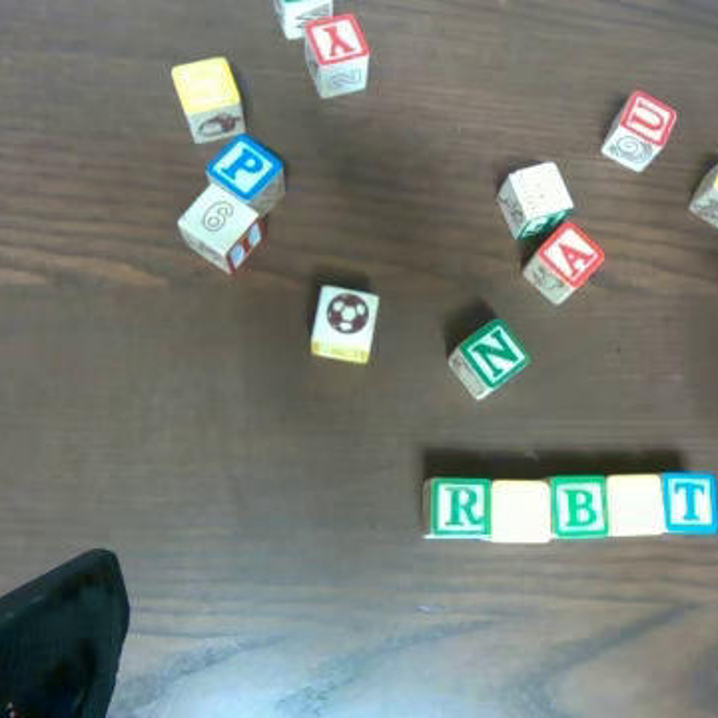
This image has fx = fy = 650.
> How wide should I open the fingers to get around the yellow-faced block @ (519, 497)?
29 millimeters
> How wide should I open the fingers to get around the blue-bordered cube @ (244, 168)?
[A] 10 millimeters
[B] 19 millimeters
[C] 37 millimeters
C
